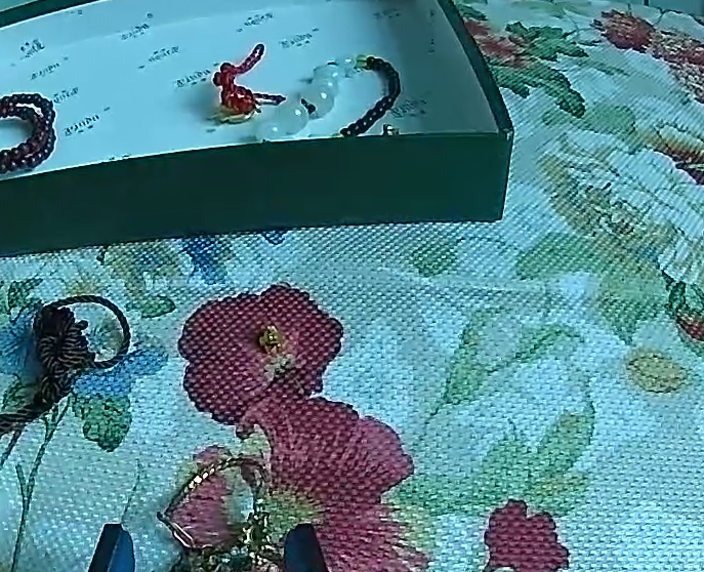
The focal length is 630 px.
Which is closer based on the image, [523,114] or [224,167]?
[224,167]

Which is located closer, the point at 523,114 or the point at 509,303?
the point at 509,303

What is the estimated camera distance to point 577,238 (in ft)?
0.684

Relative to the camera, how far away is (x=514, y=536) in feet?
0.454

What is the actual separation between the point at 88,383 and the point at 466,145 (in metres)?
0.135

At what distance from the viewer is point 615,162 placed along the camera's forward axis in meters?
0.241

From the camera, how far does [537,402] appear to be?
165 mm

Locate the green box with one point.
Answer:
[148, 194]

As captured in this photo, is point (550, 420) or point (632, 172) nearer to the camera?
point (550, 420)

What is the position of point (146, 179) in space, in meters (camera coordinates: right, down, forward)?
(-0.064, -0.035, 0.194)

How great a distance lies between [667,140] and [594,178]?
0.058 m

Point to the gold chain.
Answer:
[225, 546]

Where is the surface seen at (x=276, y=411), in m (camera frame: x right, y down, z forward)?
(-0.020, 0.033, 0.164)

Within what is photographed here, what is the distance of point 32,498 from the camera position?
0.478 feet

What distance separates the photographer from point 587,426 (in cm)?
15.9

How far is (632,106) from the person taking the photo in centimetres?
27.4

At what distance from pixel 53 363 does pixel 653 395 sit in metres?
0.171

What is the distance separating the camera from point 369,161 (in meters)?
0.193

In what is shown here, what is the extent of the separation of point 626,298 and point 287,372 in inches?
4.34
